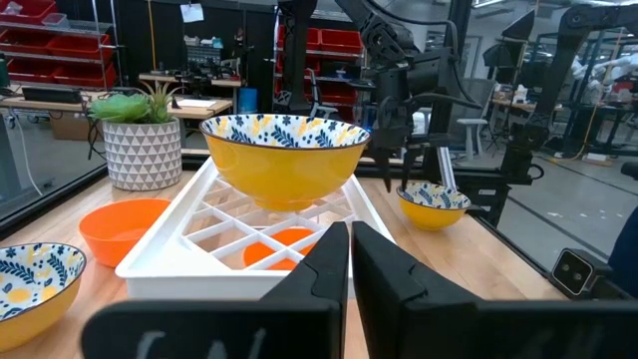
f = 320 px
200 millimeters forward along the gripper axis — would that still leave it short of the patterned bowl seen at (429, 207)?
yes
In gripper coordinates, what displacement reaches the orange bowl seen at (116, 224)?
288 millimeters to the left, 145 millimeters down and 288 millimeters forward
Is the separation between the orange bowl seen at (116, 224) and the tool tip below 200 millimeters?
no
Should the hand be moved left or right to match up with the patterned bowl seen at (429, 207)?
right
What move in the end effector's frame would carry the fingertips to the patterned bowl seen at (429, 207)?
156 millimeters to the right, 153 millimeters down and 364 millimeters forward
